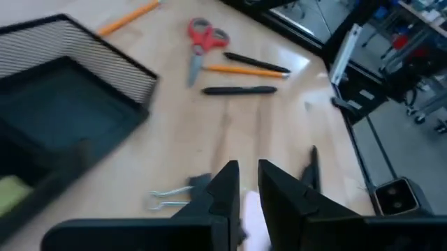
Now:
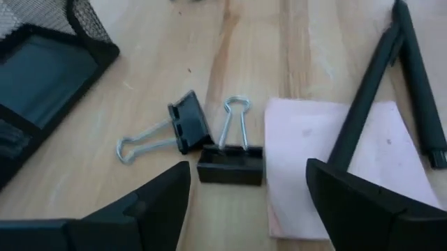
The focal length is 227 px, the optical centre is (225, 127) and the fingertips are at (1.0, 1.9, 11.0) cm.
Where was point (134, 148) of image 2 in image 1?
[163, 201]
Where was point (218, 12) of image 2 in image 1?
[219, 110]
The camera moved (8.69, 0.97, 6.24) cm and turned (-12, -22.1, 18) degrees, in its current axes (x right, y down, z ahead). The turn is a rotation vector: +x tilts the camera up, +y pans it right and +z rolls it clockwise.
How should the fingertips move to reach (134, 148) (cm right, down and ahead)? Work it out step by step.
Match in image 1: (163, 201)
Lens distortion: small
Corrected for the turn = (163, 201) rotated by (12, 22.1, -18) degrees = (269, 152)
Parallax in x = 269 - 134 = 135 px
Pixels from centre = 269 - 225 = 44 px
Depth = (focal length * move right - pixels from centre * move ahead) / parallax = (227 * 8.69 - 44 * 6.24) / 135 = (1972.63 - 274.56) / 135 = 1698.07 / 135 = 12.6 cm
Right of the camera = (x - centre x) * depth / focal length = (134 - 225) * 12.6 / 227 = -5.1 cm
Down from the camera = (y - centre y) * depth / focal length = (148 - 127) * 12.6 / 227 = 1.2 cm
From the fingertips = (right, down, depth) - fingertips = (-5.1, 1.2, 12.6) - (1.0, 1.9, 11.0) = (-6.1, -0.7, 1.6) cm
Between the fingers? no
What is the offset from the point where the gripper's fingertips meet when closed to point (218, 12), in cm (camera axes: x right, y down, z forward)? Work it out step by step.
Match in image 1: (219, 110)
Lens distortion: small
Corrected for the turn = (219, 110) rotated by (12, 22.1, -18) degrees = (297, 46)
Parallax in x = 297 - 218 = 79 px
Pixels from centre = 297 - 225 = 72 px
Depth = (focal length * move right - pixels from centre * move ahead) / parallax = (227 * 8.69 - 72 * 6.24) / 79 = (1972.63 - 449.28) / 79 = 1523.35 / 79 = 19.3 cm
Right of the camera = (x - centre x) * depth / focal length = (218 - 225) * 19.3 / 227 = -0.6 cm
Down from the camera = (y - centre y) * depth / focal length = (12 - 127) * 19.3 / 227 = -9.8 cm
From the fingertips = (right, down, depth) - fingertips = (-0.6, -9.8, 19.3) - (1.0, 1.9, 11.0) = (-1.6, -11.7, 8.3) cm
Between the fingers? no
